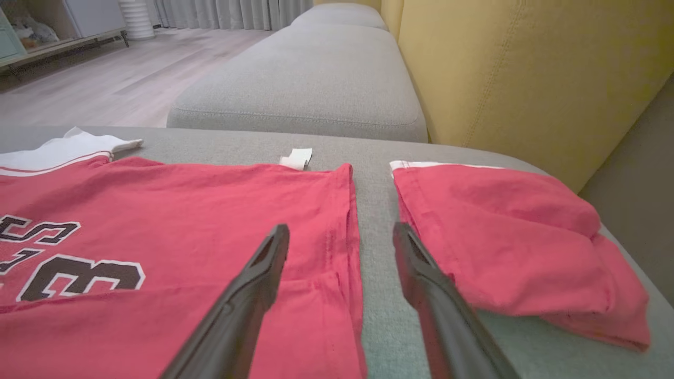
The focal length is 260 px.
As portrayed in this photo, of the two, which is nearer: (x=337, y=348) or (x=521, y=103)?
(x=337, y=348)

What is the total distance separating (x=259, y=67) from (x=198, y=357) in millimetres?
690

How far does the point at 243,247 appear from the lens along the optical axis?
0.20m

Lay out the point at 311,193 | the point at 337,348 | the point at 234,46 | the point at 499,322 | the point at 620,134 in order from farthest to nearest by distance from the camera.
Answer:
1. the point at 234,46
2. the point at 620,134
3. the point at 311,193
4. the point at 499,322
5. the point at 337,348

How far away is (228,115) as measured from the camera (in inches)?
19.76

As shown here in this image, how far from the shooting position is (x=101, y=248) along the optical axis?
0.615 feet

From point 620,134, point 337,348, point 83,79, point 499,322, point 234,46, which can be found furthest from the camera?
point 234,46

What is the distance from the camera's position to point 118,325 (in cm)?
14.7

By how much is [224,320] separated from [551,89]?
0.53 m

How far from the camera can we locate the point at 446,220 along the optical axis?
0.18 metres

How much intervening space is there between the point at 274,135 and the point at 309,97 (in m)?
0.20

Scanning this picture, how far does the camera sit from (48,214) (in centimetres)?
20.8

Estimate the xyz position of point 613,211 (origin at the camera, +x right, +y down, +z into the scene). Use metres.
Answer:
(0.512, 0.003, 0.461)

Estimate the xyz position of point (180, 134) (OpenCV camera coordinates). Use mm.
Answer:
(-211, -102, 346)

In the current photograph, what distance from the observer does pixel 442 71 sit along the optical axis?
567 millimetres

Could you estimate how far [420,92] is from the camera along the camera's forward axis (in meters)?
0.71

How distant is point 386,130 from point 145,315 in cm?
45.5

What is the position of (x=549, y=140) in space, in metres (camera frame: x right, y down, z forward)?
(0.369, -0.122, 0.442)

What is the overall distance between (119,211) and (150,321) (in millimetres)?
115

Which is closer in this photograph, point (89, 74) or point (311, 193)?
point (311, 193)

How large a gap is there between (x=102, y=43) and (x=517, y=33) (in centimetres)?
348.4

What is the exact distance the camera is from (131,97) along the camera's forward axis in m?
1.40
